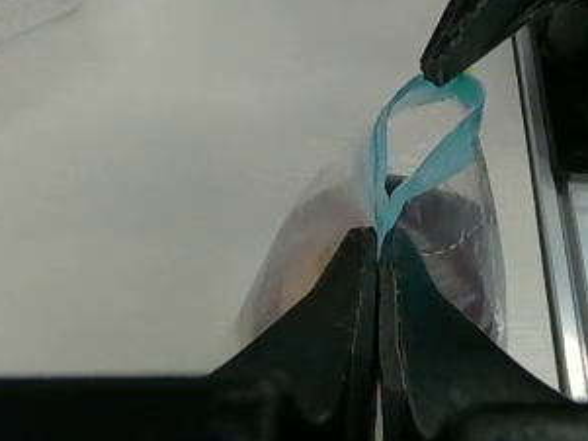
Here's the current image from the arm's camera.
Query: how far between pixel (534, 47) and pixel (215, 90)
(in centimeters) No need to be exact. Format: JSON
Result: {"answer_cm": 21}
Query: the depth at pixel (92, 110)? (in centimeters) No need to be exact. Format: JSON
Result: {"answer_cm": 46}
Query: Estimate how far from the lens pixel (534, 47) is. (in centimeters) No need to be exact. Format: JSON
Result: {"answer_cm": 49}
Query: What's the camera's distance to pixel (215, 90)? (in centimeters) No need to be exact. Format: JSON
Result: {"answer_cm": 47}
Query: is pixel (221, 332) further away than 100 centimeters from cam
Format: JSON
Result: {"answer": false}
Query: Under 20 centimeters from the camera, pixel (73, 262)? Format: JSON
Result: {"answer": false}
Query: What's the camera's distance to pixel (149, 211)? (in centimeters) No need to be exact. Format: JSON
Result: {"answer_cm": 43}
